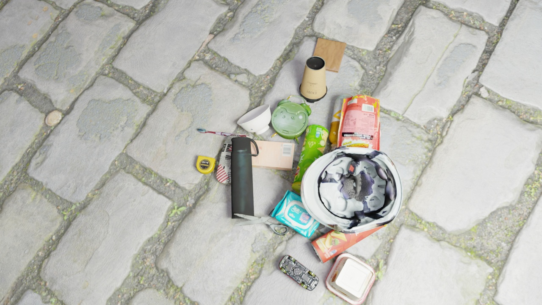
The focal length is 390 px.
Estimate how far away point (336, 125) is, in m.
1.182
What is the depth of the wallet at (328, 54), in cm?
132.9
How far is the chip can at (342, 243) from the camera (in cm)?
110.7
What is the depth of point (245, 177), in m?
1.139
